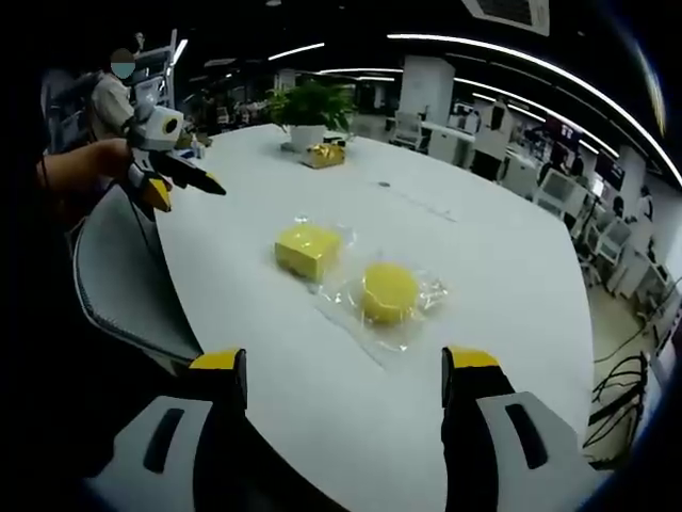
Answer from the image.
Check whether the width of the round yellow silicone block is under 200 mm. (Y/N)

Y

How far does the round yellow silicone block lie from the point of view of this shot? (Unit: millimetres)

274 mm

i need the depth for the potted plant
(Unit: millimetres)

722 mm

